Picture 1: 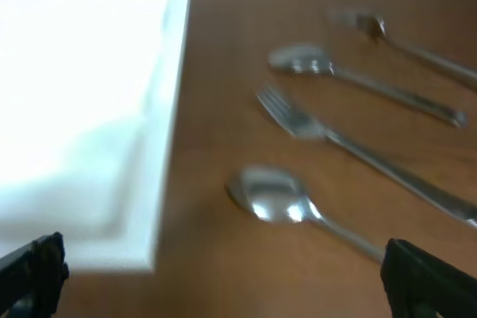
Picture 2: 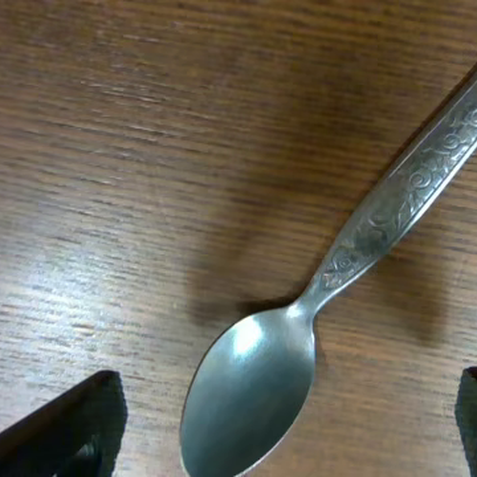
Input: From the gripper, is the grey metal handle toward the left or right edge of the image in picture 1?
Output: Right.
